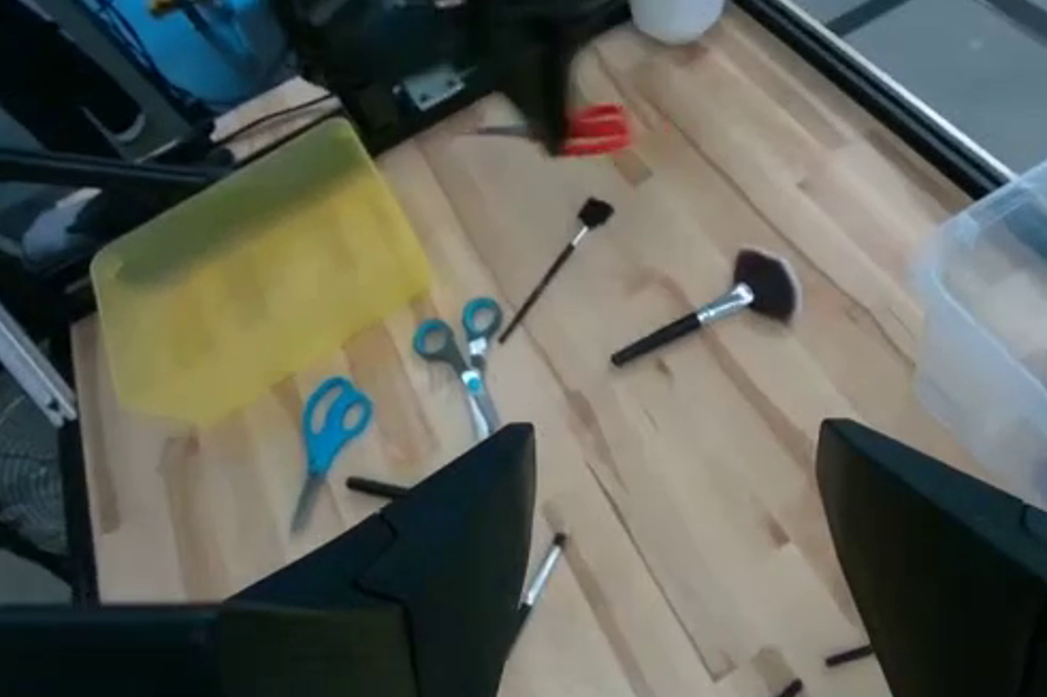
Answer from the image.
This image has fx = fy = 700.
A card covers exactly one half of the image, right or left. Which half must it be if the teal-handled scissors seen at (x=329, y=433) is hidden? left
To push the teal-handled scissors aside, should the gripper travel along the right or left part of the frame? left
